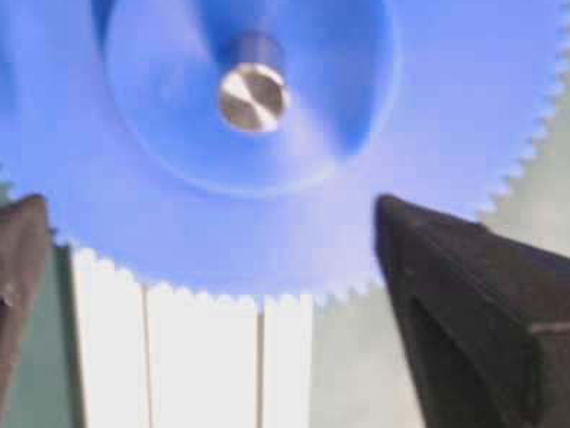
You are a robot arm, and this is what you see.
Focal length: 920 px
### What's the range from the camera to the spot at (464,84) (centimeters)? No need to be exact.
18 cm

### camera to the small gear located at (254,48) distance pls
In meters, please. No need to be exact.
0.16 m

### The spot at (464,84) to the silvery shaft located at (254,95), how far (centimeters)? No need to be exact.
5 cm

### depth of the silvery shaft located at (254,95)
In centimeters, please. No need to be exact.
16 cm

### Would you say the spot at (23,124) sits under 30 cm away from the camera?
yep

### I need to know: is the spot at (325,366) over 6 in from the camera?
yep

